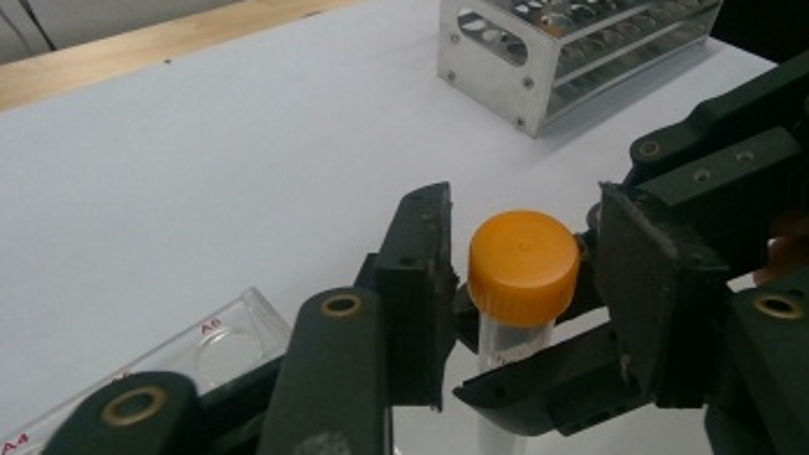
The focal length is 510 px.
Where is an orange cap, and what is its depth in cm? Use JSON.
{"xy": [521, 263], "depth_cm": 9.4}
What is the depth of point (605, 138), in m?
0.353
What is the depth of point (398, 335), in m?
0.079
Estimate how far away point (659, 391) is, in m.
0.077
